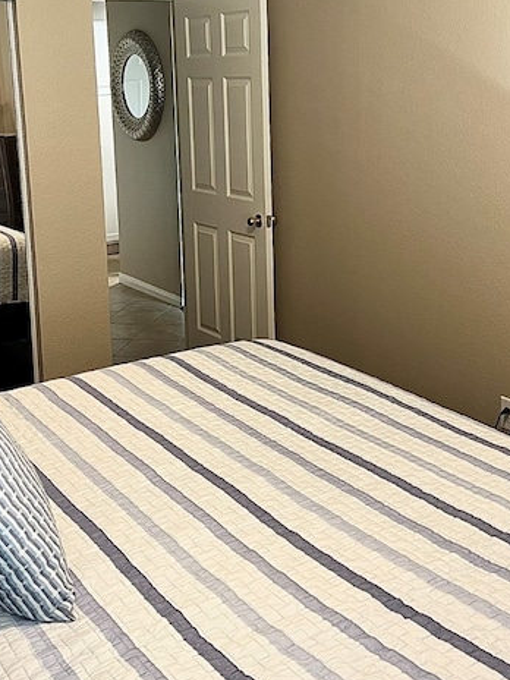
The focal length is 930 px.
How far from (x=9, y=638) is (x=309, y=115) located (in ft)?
10.0

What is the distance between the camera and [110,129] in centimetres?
685

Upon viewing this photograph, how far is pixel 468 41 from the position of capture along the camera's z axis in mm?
3282

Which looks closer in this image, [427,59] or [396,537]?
[396,537]

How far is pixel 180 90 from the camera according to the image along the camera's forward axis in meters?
4.79

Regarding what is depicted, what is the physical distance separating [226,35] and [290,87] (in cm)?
42

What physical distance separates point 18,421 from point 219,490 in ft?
2.21

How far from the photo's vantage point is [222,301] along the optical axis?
4796 millimetres

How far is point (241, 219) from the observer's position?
4473mm

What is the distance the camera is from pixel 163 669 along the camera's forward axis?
59.5 inches

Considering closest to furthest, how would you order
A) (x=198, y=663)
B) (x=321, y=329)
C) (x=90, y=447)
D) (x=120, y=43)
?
1. (x=198, y=663)
2. (x=90, y=447)
3. (x=321, y=329)
4. (x=120, y=43)

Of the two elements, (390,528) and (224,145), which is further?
(224,145)

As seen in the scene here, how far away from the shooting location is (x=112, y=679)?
4.91ft

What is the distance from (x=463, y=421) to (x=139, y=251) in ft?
14.7

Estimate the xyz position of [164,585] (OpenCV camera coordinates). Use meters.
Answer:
(-0.16, 0.44, 1.72)

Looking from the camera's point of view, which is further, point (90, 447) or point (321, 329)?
point (321, 329)

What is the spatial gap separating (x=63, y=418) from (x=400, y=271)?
1.82m

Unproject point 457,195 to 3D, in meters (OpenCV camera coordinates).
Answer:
(0.77, -0.55, 3.47)

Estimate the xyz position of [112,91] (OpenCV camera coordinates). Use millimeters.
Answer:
(-1016, -1762, 6418)

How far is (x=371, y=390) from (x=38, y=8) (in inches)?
83.0

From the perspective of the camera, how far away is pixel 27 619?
165 centimetres

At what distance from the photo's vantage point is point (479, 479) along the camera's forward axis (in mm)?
2027

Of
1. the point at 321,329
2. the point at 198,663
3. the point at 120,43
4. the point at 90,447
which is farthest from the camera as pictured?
the point at 120,43
